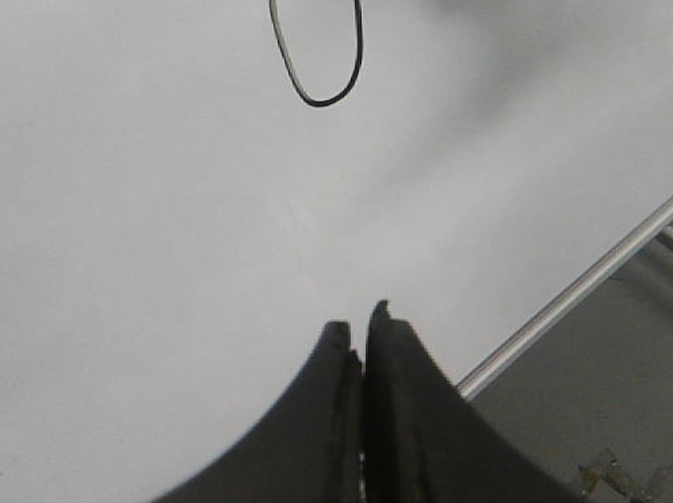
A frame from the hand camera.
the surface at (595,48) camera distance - 37.4 centimeters.
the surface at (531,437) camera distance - 117.1 centimeters.
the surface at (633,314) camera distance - 127.3 centimeters.
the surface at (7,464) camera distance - 29.9 centimeters.
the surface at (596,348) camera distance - 124.6 centimeters.
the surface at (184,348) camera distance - 32.4 centimeters.
